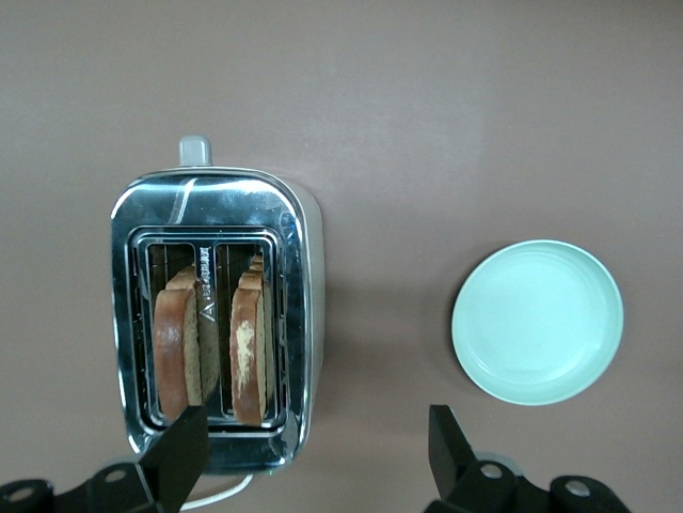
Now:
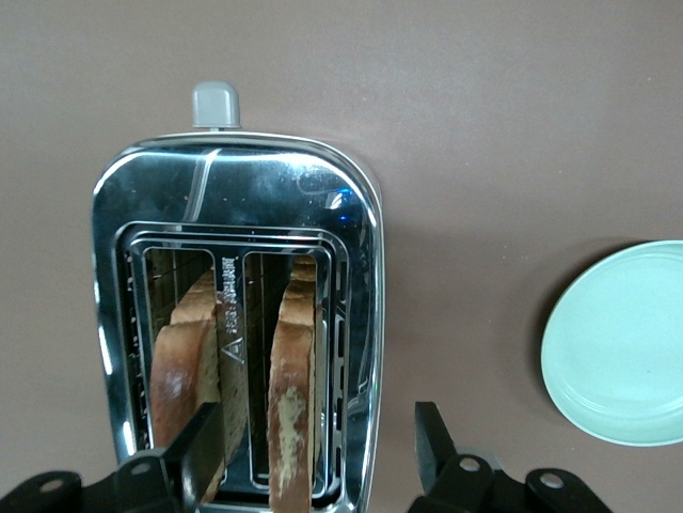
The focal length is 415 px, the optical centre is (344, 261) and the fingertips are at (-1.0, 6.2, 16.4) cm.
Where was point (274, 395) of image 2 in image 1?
[234, 327]
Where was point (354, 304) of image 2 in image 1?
[289, 275]
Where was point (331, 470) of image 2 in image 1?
[279, 403]
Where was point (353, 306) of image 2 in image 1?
[288, 277]
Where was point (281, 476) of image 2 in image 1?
[239, 381]
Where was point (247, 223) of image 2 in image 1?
[216, 224]
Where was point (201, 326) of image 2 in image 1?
[186, 290]
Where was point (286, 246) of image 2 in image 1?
[242, 238]
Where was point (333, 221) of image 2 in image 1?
[272, 220]
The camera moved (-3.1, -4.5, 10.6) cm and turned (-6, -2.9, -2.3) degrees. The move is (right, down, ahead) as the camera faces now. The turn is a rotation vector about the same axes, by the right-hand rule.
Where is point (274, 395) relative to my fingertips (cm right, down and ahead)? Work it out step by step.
In image 1: (234, 327)
Lens distortion: small
Corrected for the turn = (234, 327) rotated by (6, 2.9, 2.3) degrees = (256, 279)
Parallax in y = 279 − 395 = -116 px
Pixels from centre = 279 − 261 = 18 px
Depth = (focal length × move down − pixels from centre × move ahead) / parallax = (415 × (-4.5) − 18 × 10.6) / (-116) = (-1867.5 − 190.8) / (-116) = -2058.3 / (-116) = 17.7 cm
Right of the camera = (x − centre x) × depth / focal length = (274 − 344) × 17.7 / 415 = -3.0 cm
Down from the camera = (y − centre y) × depth / focal length = (395 − 261) × 17.7 / 415 = 5.7 cm
From the fingertips = (right, down, depth) − fingertips = (-3.0, 5.7, 17.7) − (-1.0, 6.2, 16.4) = (-2.0, -0.5, 1.3) cm
If I closed now, would that point be between the fingertips? maybe
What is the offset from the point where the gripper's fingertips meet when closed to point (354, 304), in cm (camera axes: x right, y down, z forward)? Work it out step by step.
In image 1: (289, 275)
Lens distortion: small
Corrected for the turn = (289, 275) rotated by (6, 2.9, 2.3) degrees = (311, 230)
Parallax in y = 230 − 304 = -74 px
Pixels from centre = 230 − 261 = -31 px
Depth = (focal length × move down − pixels from centre × move ahead) / parallax = (415 × (-4.5) − (-31) × 10.6) / (-74) = (-1867.5 − (-328.6)) / (-74) = -1538.9 / (-74) = 20.8 cm
Right of the camera = (x − centre x) × depth / focal length = (354 − 344) × 20.8 / 415 = 0.5 cm
Down from the camera = (y − centre y) × depth / focal length = (304 − 261) × 20.8 / 415 = 2.2 cm
From the fingertips = (right, down, depth) − fingertips = (0.5, 2.2, 20.8) − (-1.0, 6.2, 16.4) = (1.5, -4.0, 4.4) cm
If I closed now, would that point be between the fingertips? no
